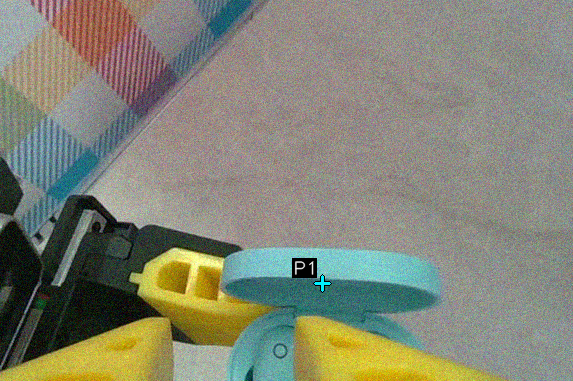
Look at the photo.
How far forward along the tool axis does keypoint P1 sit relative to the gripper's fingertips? 2.8 cm.
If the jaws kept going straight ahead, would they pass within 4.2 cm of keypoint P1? Yes.
